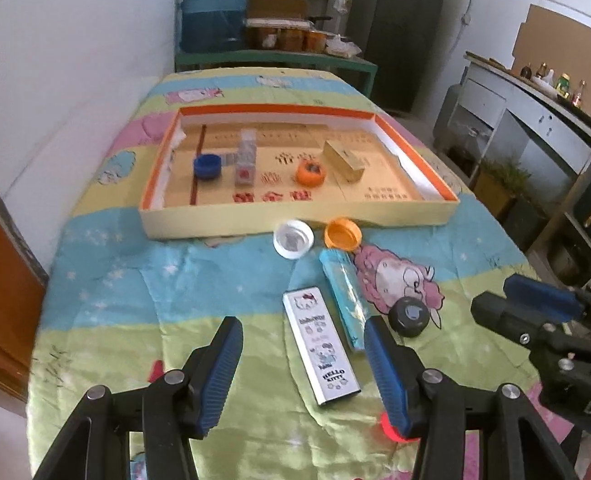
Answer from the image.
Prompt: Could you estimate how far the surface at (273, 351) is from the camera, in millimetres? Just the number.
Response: 165

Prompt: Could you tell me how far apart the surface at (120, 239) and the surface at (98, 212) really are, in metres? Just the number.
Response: 0.056

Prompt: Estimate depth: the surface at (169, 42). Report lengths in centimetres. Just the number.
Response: 66.1

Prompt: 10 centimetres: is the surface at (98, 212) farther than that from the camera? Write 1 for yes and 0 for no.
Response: 1

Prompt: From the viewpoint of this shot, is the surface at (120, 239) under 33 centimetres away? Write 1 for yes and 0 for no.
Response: 1

